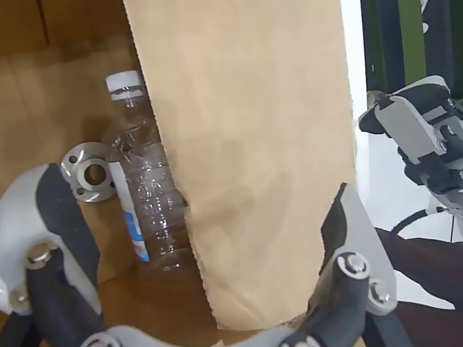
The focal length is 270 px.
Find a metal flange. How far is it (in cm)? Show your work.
Pixel: (88, 171)
Edge pixels: (80, 144), (93, 202)
Span in the image = √((93 - 80)² + (202 - 144)²) = 59 px
Actual span ≈ 5.2 cm
Distance from the camera = focal length × actual span / span in the image = 270 × 5.2 / 59 = 23.8 cm
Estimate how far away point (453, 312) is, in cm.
61.5
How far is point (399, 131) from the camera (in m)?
0.190
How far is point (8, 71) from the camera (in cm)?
21.1
